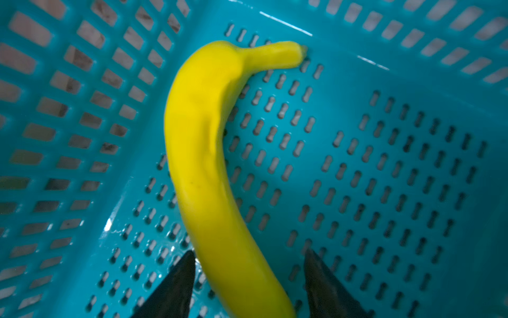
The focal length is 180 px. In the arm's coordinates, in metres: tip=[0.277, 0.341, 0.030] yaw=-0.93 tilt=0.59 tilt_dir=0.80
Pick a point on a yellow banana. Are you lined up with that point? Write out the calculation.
Yellow banana: pixel (203, 154)
Where the gripper would land: (248, 259)
Gap right in the image ≈ -0.018 m
Gap up in the image ≈ 0.050 m
Image right, in the arm's axes = (cos(yaw), sin(yaw)) = (cos(-0.93), sin(-0.93)) = (0.598, -0.802)
Image up, in the arm's axes = (-sin(yaw), cos(yaw)) = (0.802, 0.598)
Move = gap right × image right + gap up × image up = -0.018 × (0.598, -0.802) + 0.050 × (0.802, 0.598) = (0.029, 0.044) m
New position = tip + move = (0.277, 0.341) + (0.029, 0.044) = (0.306, 0.385) m
Length of the move = √(0.029² + 0.044²) = 0.053 m
Lined up (within 0.02 m)? 0.053 ≥ 0.02, so no
